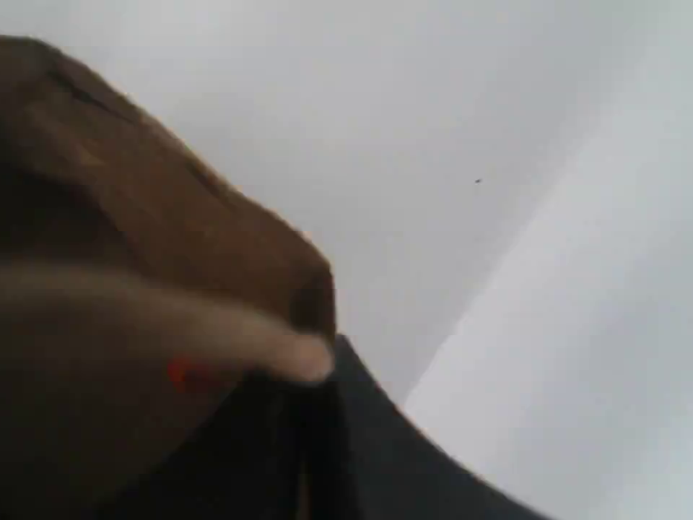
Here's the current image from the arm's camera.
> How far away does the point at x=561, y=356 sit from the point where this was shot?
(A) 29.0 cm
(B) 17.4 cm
(A)
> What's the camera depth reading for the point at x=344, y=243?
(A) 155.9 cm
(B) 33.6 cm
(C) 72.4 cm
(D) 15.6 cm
(B)
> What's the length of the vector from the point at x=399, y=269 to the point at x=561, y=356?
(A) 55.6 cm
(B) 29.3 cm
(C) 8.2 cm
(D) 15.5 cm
(C)
